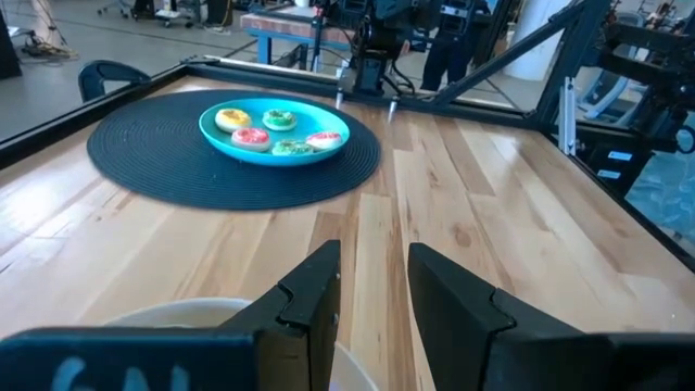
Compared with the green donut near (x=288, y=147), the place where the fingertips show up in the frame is lower.
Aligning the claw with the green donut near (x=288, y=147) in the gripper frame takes 8.8 cm left and 3.4 cm down.
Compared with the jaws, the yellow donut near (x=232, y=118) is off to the left.
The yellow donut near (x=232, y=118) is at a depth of 49.5 cm.
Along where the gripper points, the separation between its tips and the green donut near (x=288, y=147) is 33.5 cm.
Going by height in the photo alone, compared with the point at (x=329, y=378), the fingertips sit higher.
